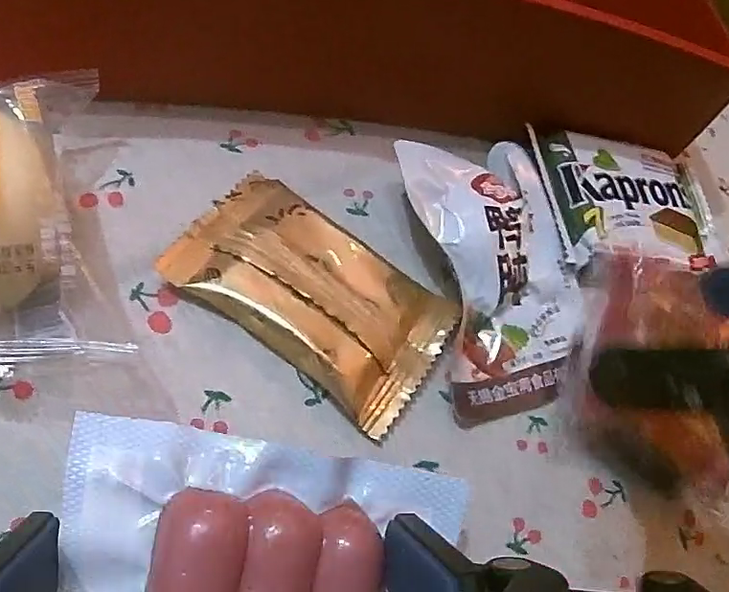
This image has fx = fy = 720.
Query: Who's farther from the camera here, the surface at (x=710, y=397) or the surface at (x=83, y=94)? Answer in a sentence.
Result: The surface at (x=83, y=94), it's more distant.
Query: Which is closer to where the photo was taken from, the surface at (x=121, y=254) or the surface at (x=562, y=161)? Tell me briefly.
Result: Going with the surface at (x=121, y=254).
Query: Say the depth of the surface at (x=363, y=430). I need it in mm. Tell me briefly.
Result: Depth: 191mm.
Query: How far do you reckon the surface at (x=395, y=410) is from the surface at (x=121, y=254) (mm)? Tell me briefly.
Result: Roughly 89mm.
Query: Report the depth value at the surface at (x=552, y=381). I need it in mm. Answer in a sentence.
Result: That's 221mm.
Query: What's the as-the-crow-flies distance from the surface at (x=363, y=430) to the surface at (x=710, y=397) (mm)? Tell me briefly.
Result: Close to 92mm.
